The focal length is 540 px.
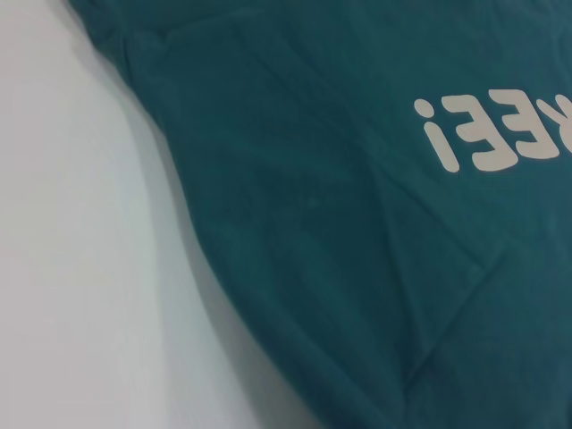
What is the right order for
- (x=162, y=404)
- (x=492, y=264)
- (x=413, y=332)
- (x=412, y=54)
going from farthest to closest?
(x=412, y=54)
(x=492, y=264)
(x=413, y=332)
(x=162, y=404)

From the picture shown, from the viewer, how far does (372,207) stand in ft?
0.87

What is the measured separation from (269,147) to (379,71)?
0.10 metres

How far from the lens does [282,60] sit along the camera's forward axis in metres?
0.30

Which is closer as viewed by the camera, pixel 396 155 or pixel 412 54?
pixel 396 155

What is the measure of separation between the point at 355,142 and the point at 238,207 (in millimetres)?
79

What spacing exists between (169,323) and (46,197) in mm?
71

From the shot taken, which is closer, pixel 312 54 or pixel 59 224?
pixel 59 224

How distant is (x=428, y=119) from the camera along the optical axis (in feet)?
1.02

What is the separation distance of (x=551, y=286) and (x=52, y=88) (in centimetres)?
25.9

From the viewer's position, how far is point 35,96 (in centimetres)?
23.9

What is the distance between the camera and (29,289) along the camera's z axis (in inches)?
7.85

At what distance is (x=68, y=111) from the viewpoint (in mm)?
241

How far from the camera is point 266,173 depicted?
254mm

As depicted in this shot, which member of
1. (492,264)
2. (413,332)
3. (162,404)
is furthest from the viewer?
(492,264)

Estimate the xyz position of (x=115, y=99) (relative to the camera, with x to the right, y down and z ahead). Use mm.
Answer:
(-76, -55, 252)

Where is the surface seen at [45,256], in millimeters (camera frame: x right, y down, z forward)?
(-89, 14, 207)

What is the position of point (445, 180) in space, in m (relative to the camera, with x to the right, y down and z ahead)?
(0.088, -0.020, 0.292)

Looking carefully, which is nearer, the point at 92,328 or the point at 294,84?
the point at 92,328

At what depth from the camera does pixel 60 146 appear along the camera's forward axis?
0.23 m

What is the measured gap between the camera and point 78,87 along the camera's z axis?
249 millimetres

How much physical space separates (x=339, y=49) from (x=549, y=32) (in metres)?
0.19

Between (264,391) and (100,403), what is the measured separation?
0.06 m
